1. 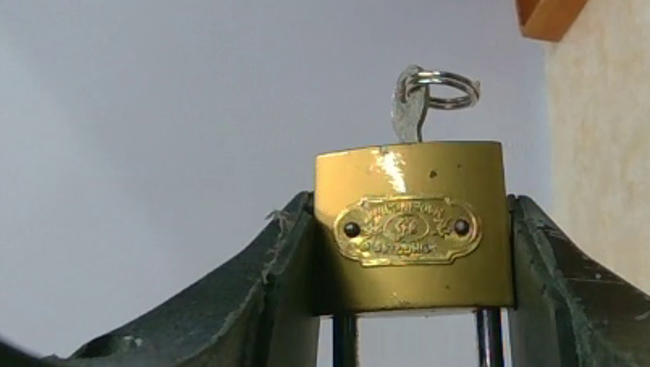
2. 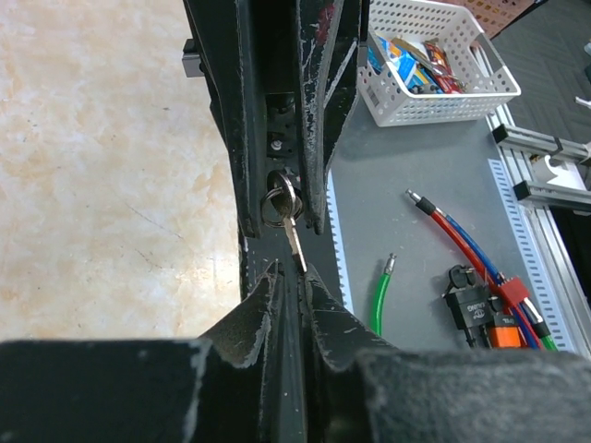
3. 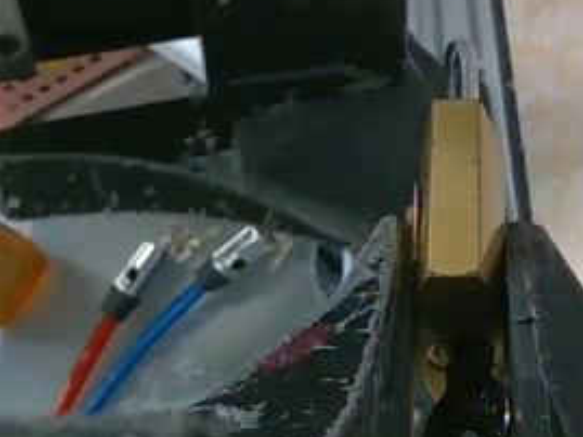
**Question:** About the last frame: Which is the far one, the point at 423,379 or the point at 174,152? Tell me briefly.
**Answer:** Looks like the point at 174,152.

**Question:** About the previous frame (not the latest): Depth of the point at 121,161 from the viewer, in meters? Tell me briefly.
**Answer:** About 0.430 m from the camera.

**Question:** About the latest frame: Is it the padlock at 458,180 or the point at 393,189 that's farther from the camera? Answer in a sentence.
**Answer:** The point at 393,189 sits farther back.

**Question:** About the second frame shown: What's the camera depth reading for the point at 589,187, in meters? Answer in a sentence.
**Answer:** It's 0.845 m away.

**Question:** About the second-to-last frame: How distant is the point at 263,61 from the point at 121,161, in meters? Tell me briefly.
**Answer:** ~0.346 m

